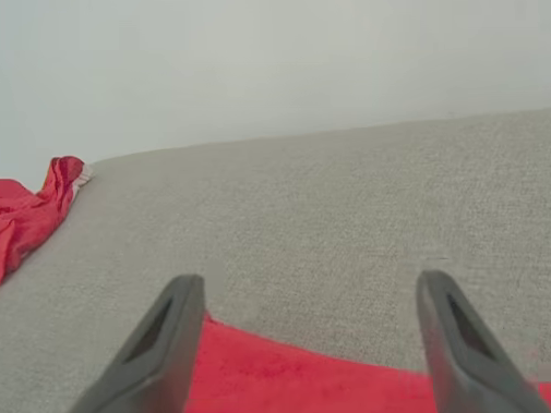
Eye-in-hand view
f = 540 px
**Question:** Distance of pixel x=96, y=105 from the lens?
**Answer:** Looks like 858 millimeters.

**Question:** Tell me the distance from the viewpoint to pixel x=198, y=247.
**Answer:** Pixel x=198, y=247 sits about 368 millimeters away.

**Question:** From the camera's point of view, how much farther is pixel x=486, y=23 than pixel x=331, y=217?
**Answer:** It's 166 millimeters deeper.

